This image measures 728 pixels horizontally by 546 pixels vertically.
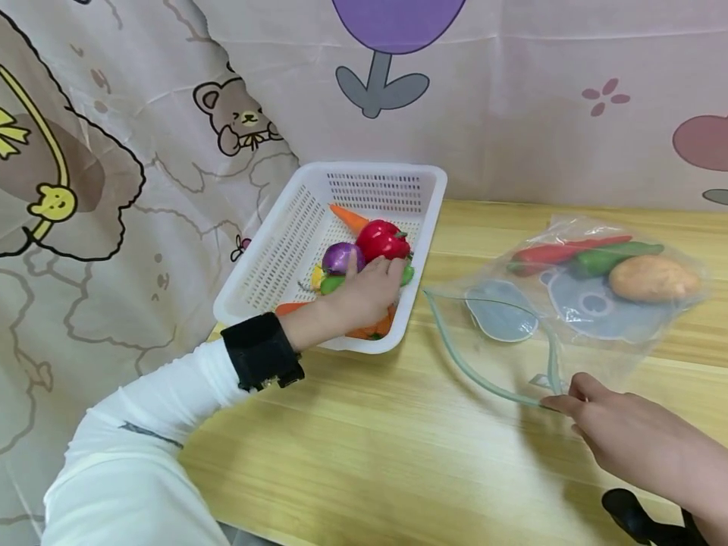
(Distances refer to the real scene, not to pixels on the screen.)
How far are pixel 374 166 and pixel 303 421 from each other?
449 millimetres

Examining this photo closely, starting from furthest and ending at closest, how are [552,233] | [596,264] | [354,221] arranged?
[354,221], [552,233], [596,264]

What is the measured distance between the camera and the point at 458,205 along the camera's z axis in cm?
62.7

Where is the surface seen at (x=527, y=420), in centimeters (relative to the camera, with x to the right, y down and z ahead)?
(19.8, 19.7, 40.6)

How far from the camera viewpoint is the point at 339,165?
618 millimetres

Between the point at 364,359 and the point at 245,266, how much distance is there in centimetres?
23.0

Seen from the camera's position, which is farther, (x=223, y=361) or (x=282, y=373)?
(x=282, y=373)

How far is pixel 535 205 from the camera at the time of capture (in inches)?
23.21

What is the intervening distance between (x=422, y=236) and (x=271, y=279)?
252mm

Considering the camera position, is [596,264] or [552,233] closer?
[596,264]

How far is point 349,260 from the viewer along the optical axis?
17.66 inches

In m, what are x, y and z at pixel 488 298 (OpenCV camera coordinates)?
(0.176, 0.039, 0.479)

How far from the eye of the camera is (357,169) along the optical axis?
608 mm

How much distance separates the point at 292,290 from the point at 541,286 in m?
0.393

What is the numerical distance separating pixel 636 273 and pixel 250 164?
24.46 inches

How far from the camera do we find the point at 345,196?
64.8 centimetres

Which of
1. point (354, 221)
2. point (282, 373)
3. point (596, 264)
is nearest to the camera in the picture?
point (282, 373)

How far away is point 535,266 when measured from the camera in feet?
1.579

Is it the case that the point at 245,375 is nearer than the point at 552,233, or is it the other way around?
the point at 245,375

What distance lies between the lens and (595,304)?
1.516ft

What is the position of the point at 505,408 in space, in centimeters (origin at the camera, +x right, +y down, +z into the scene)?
(17.7, 18.7, 42.0)

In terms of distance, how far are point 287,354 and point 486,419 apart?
26.6cm

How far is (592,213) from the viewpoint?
535 millimetres
